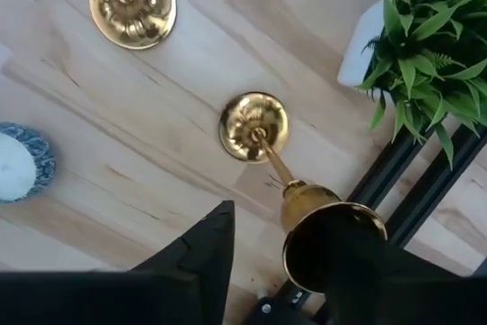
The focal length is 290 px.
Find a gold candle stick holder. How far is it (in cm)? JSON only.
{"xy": [134, 22], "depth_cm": 22.5}
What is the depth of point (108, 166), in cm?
25.5
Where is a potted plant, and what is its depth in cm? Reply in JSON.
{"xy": [449, 68], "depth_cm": 15.3}
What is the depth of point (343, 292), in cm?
7.6
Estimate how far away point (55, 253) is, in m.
0.266
